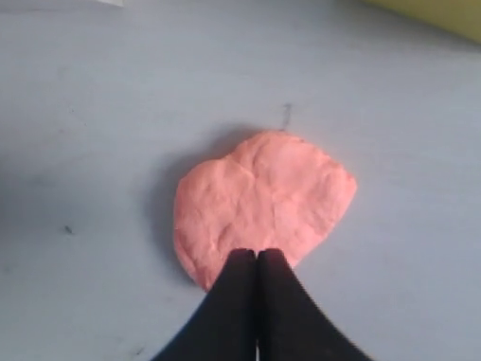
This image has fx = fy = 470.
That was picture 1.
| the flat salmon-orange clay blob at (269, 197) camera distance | 5.9 in |
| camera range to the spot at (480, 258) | 6.2 in |
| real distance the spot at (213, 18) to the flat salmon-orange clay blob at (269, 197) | 2.4 in |
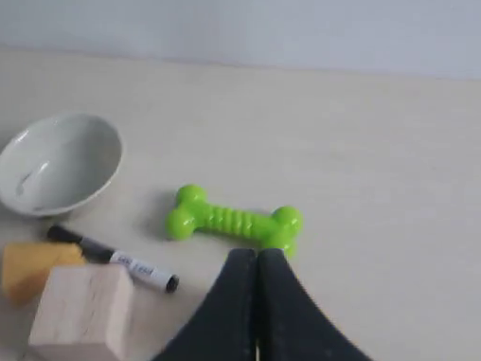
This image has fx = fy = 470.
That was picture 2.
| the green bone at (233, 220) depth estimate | 18.2 in |
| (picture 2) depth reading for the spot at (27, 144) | 19.8 in |
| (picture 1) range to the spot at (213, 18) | 5.8 in |
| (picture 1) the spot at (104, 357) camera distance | 7.3 in |
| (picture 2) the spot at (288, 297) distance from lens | 3.6 in |
